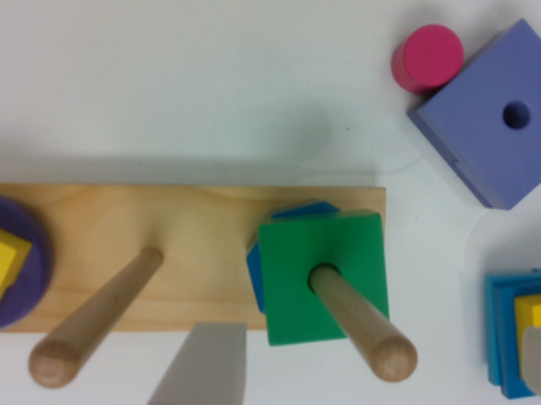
Prompt: Does the gap between the lens and the spot at 120,100 exceed 49 cm?
A) No
B) Yes
Response: A) No

Prompt: How far does the camera sit from the spot at 208,103?
A) 50 cm
B) 31 cm
C) 80 cm
D) 128 cm
Response: B) 31 cm

Prompt: For this image, determine the depth of the spot at 387,41.
A) 32 cm
B) 22 cm
Response: A) 32 cm

Prompt: please estimate depth for the spot at 453,356
A) 33 cm
B) 51 cm
Response: A) 33 cm

Prompt: please estimate depth for the spot at 369,36
A) 15 cm
B) 31 cm
Response: B) 31 cm

Prompt: What is the depth value of the spot at 406,301?
A) 32 cm
B) 60 cm
Response: A) 32 cm

Prompt: The spot at 210,208 — depth?
A) 30 cm
B) 14 cm
C) 6 cm
D) 3 cm
Response: A) 30 cm

Prompt: Quick check: how far is the spot at 406,301 from the spot at 453,356?
A) 2 cm
B) 5 cm
Response: B) 5 cm

